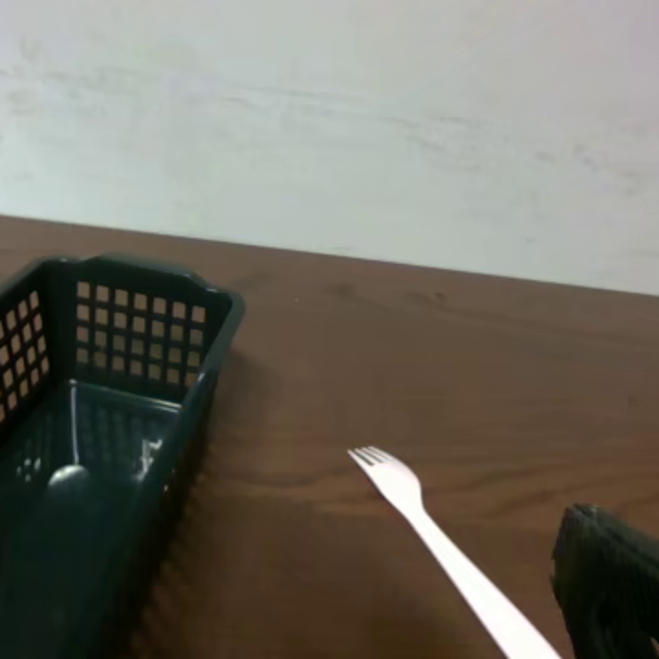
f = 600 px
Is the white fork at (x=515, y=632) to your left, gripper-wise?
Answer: no
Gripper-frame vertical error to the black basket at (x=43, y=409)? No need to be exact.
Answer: 13 cm down
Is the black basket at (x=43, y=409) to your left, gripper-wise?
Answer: yes
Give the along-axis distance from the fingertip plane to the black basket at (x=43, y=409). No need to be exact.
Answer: 24 cm
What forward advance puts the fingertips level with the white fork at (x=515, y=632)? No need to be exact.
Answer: 12 cm
